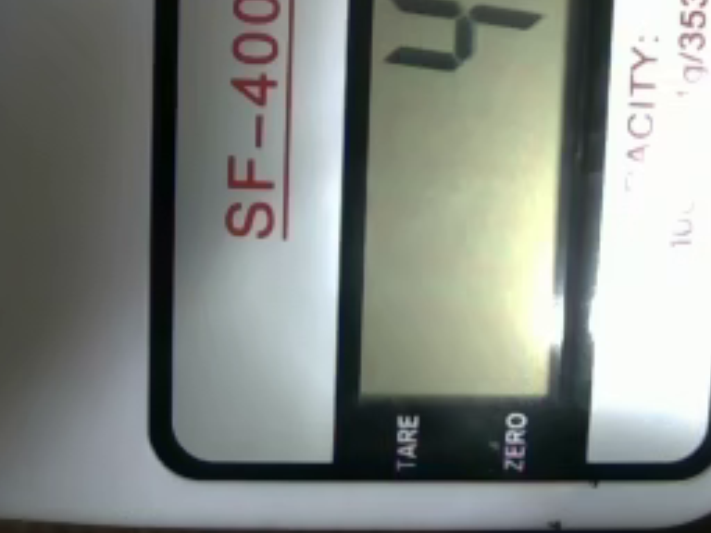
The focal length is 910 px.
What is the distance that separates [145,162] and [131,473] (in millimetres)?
31

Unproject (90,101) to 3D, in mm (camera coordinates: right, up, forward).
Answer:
(-25, 16, 86)

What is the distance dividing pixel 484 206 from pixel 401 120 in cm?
1.2

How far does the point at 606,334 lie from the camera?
0.089 meters

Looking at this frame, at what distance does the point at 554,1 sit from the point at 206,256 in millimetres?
41

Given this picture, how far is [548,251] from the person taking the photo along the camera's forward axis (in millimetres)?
88

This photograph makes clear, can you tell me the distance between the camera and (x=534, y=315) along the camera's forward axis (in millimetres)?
88

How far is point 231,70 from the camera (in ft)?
0.281

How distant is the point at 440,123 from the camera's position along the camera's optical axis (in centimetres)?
8.6

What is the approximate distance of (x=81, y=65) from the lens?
0.281ft

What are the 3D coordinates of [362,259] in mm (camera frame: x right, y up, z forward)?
(1, 1, 88)

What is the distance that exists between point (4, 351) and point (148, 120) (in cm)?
2.7

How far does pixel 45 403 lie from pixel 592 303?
2.15 inches

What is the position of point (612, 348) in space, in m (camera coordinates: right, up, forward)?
(0.025, -0.008, 0.089)

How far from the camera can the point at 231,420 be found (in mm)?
89

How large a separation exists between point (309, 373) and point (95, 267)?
23mm

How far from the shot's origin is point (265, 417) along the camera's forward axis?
89 mm

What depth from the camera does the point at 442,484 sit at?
0.295 ft
